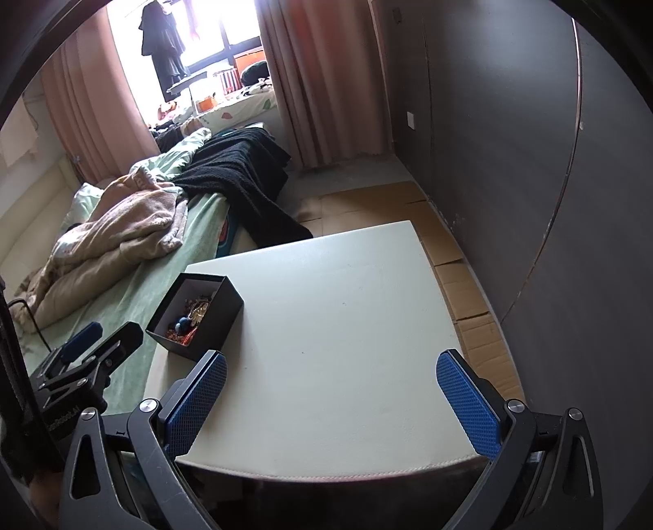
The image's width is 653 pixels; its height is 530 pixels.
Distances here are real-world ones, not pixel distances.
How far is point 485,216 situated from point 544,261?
29.5 cm

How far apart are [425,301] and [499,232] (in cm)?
51.7

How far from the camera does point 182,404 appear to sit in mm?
67

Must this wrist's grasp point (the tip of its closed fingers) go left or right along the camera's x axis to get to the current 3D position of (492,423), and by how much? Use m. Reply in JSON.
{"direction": "right", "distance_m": 0.050}

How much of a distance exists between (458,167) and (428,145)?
291mm

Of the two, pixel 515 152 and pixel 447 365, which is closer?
pixel 447 365

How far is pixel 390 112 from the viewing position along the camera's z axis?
1343 mm

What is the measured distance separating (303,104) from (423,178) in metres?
0.83

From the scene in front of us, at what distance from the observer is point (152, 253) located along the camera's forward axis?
1.614 ft

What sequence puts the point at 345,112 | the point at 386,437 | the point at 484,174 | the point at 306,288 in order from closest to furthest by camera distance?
the point at 386,437, the point at 306,288, the point at 484,174, the point at 345,112

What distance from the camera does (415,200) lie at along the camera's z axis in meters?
1.18

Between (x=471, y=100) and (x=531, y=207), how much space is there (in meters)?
0.38

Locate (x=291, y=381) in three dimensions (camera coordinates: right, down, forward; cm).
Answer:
(-4.4, 11.5, 26.8)

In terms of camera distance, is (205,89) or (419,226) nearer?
(419,226)

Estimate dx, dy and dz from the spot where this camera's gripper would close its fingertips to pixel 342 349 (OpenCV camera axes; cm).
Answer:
(1.3, 4.3, 15.4)

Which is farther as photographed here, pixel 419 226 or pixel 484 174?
pixel 419 226

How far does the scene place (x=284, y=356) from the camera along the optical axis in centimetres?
29.1

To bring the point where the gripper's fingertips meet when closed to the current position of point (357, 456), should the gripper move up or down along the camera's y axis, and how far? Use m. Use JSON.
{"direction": "down", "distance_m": 0.132}

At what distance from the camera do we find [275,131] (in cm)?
141.4

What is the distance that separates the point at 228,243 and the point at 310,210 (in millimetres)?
649

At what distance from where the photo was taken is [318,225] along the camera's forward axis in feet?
3.93

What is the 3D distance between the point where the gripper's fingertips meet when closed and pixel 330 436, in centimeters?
14.8

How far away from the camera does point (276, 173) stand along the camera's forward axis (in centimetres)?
115.0

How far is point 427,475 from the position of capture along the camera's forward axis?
17.5cm

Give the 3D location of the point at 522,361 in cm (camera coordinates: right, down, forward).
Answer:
(54.8, 22.9, 53.4)

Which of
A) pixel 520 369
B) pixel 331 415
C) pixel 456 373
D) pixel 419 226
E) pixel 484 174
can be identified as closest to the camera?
pixel 456 373

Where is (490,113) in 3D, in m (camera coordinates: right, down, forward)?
(0.433, -0.452, 0.463)
